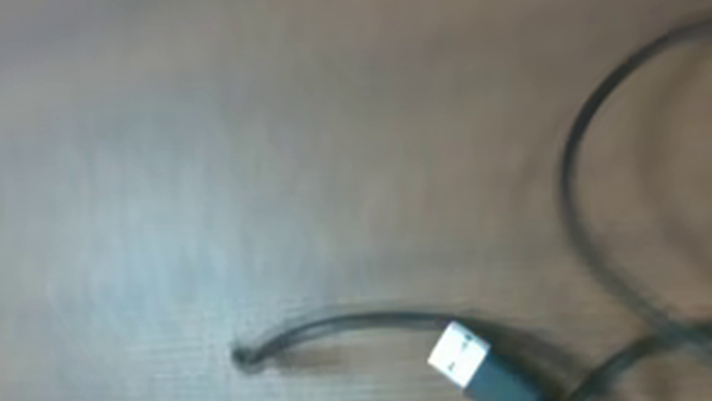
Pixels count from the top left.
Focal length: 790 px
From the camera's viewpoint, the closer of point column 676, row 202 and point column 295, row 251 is point column 676, row 202.
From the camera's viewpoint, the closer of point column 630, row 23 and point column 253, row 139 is point column 630, row 23.
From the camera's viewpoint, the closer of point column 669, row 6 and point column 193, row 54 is point column 669, row 6.
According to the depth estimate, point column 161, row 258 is 25.5 centimetres from the camera.
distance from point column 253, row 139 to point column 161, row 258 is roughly 5.0 centimetres
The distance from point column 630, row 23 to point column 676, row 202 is 4.7 centimetres.
